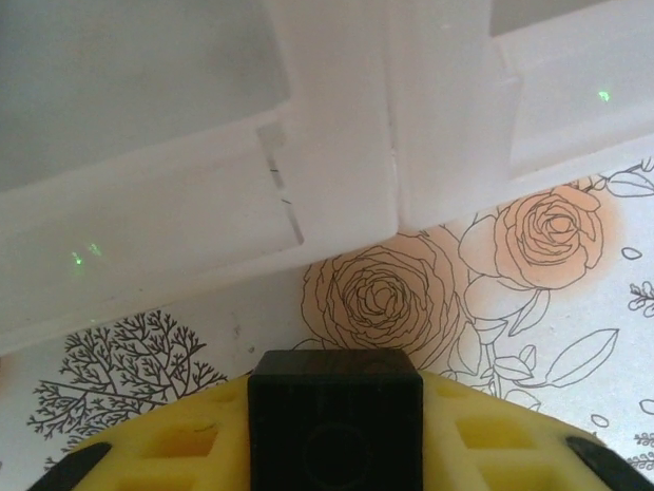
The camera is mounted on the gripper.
How far from the camera would you say the point at (x=215, y=90) is?
A. 190 millimeters
B. 95 millimeters
Answer: B
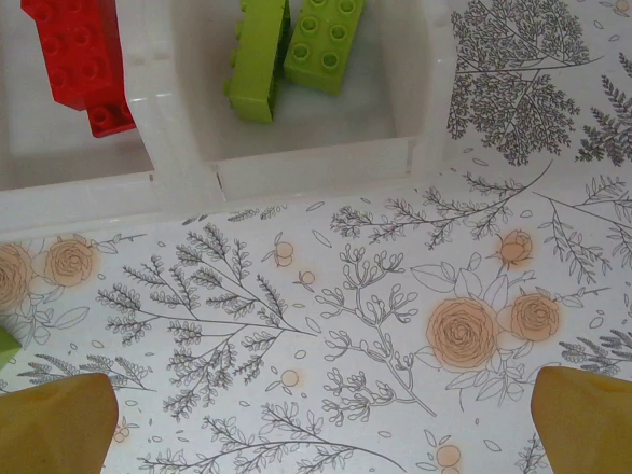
How far from the camera would you say the point at (x=600, y=357) is?
A. 49 millimeters
B. 106 millimeters
C. 228 millimeters
D. 23 millimeters
Answer: C
